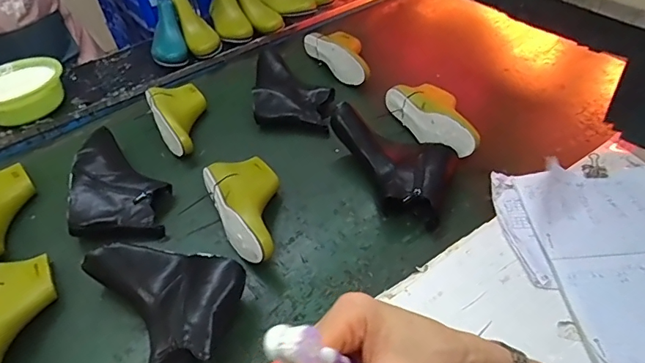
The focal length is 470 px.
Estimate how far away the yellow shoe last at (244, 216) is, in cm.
75.0
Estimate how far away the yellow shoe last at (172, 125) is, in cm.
94.3
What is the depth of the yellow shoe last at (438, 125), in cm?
87.7
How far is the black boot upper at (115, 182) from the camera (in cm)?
83.3
